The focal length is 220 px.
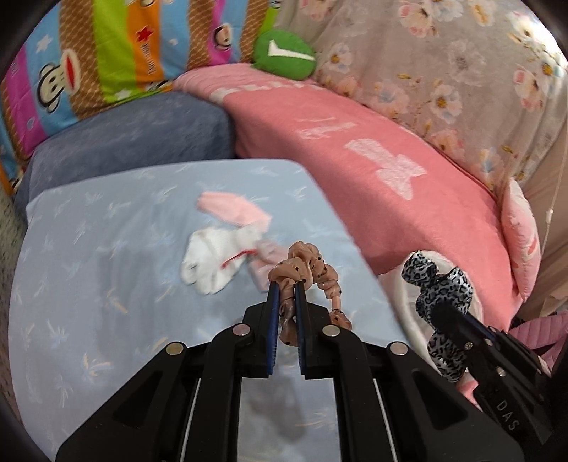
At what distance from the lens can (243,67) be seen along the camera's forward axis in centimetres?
85.8

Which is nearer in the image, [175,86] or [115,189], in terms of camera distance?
[115,189]

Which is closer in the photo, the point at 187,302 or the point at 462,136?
the point at 187,302

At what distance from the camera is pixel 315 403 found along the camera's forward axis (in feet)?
0.644

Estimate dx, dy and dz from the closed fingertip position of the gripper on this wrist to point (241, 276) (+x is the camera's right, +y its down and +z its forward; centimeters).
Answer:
(-6.4, 2.4, 15.5)

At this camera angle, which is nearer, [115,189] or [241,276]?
[241,276]

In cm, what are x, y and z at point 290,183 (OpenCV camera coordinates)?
(0.4, -10.1, 44.0)

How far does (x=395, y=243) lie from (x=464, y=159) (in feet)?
2.367

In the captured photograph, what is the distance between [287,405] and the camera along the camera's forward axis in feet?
0.624

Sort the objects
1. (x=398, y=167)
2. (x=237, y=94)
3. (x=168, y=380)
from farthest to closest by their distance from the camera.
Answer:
(x=237, y=94) > (x=398, y=167) > (x=168, y=380)

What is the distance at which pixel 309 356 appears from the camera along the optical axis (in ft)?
0.219

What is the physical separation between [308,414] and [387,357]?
8.14 inches

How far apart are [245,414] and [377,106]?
3.961 feet

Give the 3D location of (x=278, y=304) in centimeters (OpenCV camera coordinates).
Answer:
(-0.5, 3.4, 9.8)

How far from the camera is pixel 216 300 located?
9.99 inches

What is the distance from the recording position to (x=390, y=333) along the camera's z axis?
275 mm

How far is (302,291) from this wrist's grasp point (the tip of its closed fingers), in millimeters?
23

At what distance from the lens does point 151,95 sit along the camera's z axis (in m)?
0.658

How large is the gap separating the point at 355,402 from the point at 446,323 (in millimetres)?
104

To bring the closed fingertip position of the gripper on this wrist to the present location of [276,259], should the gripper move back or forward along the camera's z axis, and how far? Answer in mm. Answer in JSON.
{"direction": "forward", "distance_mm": 156}

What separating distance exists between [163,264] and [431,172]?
2.548ft

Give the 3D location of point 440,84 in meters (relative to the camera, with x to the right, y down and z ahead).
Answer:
(0.654, -0.637, 0.604)

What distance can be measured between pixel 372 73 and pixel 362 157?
68.9 cm

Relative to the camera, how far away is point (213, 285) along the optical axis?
0.261m

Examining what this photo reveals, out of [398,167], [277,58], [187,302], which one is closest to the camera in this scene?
[187,302]

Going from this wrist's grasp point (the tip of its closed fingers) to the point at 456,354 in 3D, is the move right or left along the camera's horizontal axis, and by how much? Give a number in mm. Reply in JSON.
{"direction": "right", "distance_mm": 110}

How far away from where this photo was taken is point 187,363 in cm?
6.2
